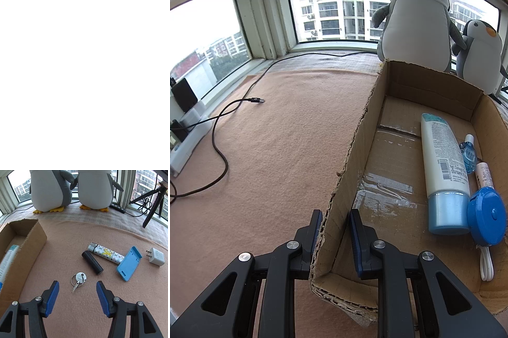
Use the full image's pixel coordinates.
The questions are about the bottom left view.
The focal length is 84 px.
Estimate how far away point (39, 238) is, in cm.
17.3
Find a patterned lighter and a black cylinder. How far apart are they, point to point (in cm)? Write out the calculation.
Patterned lighter: at (105, 253), depth ≈ 16.6 cm
Black cylinder: at (92, 262), depth ≈ 15.5 cm
Offset across the image ≈ 3.5 cm
Depth offset = 16.6 - 15.5 = 1.1 cm
Distance = sqrt(offset across the image^2 + depth offset^2) = sqrt(3.5^2 + 1.1^2) = 3.7 cm
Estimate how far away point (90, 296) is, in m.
0.14
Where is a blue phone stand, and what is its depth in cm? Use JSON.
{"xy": [129, 263], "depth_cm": 15.0}
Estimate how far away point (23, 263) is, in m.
0.14
